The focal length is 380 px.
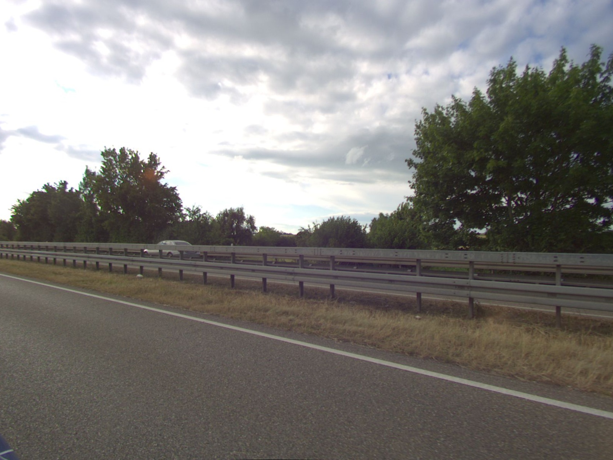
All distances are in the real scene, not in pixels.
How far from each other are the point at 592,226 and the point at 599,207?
1171 mm

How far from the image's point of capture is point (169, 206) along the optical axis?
3688cm

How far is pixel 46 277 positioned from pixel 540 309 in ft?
50.0

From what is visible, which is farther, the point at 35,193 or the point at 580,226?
the point at 35,193

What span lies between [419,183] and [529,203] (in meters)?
4.72

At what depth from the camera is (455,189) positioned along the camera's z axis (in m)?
18.5

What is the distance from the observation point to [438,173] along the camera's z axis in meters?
17.9

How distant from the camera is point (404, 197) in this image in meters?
21.9

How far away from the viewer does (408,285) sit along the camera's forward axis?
7.60 metres

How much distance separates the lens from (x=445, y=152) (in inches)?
729

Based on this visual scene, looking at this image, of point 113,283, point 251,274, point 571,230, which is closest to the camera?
point 251,274

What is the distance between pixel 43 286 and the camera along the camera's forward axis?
10985 mm

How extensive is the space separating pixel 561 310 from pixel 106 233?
45618 millimetres

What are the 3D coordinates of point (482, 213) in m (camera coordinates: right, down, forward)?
(8.53, -0.77, 19.40)

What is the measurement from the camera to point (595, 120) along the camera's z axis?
45.9ft

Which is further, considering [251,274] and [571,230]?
[571,230]

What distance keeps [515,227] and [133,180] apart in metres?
37.7

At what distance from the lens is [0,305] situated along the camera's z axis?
775 cm

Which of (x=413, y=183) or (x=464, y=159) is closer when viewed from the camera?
(x=464, y=159)

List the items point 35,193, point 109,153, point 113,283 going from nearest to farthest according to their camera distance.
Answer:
1. point 113,283
2. point 109,153
3. point 35,193

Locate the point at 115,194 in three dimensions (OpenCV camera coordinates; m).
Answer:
(-18.19, -3.29, 35.15)

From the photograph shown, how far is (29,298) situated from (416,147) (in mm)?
19107

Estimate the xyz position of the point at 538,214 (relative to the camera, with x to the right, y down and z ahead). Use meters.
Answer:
(9.95, -0.63, 17.34)
